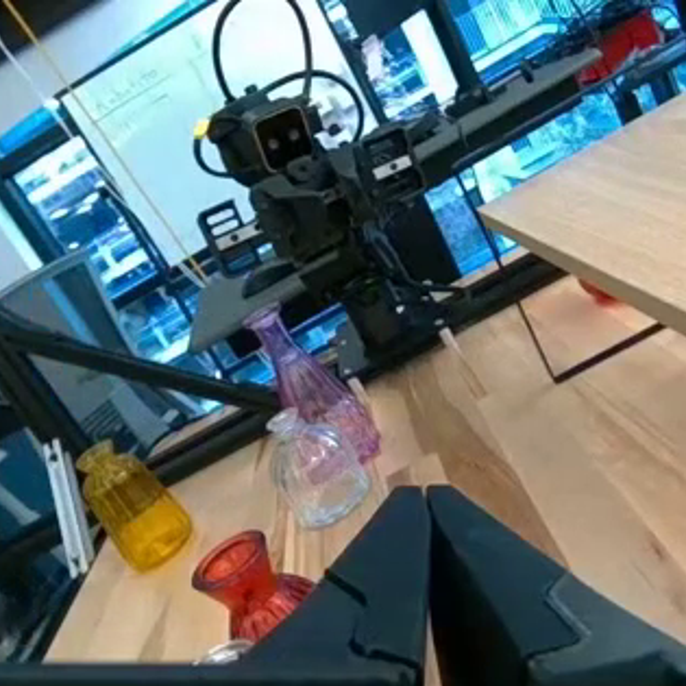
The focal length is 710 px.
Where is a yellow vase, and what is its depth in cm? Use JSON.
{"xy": [144, 521], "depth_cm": 60.9}
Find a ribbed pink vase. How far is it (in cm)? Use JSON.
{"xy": [314, 393], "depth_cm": 56.0}
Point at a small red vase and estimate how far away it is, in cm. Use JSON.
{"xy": [262, 595], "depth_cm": 30.9}
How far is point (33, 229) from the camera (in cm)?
352.3
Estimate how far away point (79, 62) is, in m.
3.252
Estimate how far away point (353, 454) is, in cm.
56.1
